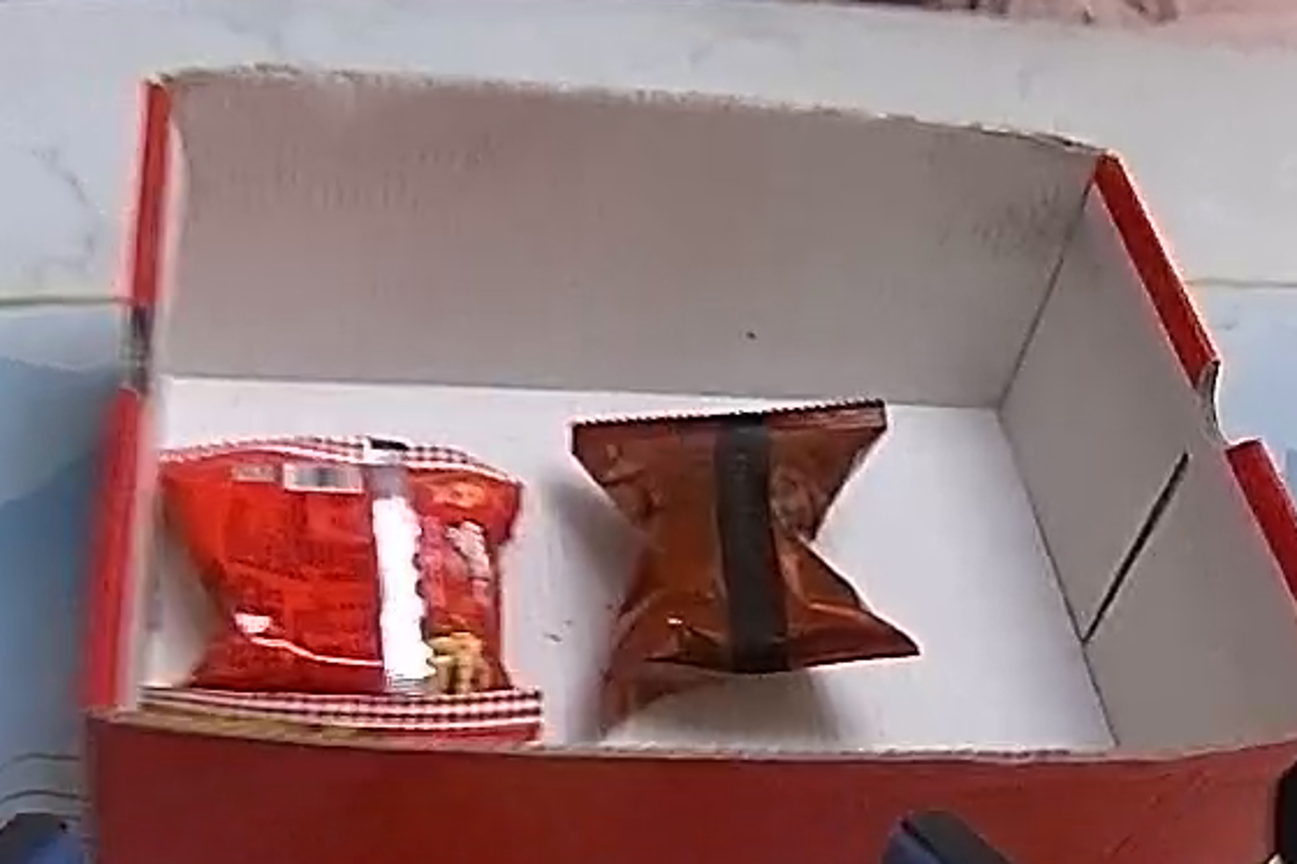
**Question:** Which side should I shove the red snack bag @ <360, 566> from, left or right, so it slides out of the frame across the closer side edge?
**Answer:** right

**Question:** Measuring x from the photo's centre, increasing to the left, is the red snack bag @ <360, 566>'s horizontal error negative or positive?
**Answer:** positive

